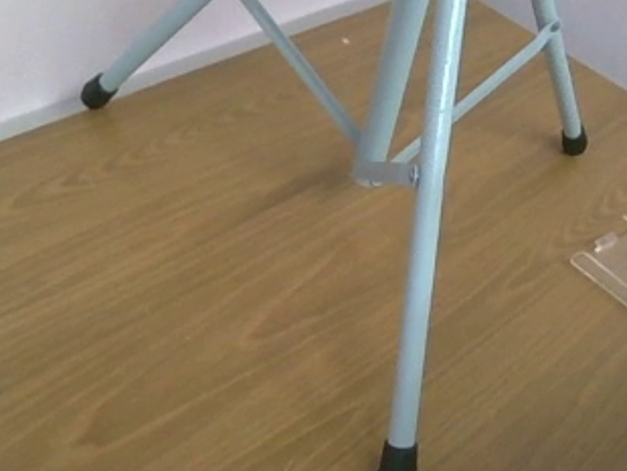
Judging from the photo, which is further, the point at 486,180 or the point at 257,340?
the point at 486,180

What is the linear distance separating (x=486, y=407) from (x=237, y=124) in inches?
10.92

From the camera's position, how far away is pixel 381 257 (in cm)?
51.1

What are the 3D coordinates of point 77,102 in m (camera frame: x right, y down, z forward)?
(-0.168, -0.095, 0.579)

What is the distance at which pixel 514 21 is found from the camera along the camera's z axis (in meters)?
0.831

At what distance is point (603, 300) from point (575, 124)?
14.9 centimetres

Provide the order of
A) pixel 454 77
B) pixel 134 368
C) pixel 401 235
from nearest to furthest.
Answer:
pixel 454 77, pixel 134 368, pixel 401 235

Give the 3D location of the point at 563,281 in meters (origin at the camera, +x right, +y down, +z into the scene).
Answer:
(0.166, 0.031, 0.521)

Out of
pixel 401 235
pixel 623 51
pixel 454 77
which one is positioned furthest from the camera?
pixel 623 51

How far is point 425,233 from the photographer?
365mm

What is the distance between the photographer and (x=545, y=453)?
0.423m

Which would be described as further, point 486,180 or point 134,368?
point 486,180

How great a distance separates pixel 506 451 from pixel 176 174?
0.278m

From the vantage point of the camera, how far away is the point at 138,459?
0.386 metres

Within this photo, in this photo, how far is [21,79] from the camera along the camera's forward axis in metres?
0.558

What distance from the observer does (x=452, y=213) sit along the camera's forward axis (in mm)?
553

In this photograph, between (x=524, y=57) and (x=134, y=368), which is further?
(x=524, y=57)

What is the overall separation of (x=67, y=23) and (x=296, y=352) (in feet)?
0.945

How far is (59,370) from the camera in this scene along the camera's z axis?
416mm

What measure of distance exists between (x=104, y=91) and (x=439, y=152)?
11.41 inches

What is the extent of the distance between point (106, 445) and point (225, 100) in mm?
303

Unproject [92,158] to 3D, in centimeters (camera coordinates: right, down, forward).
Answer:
(-14.8, -5.1, 53.9)

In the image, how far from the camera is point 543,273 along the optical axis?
525mm
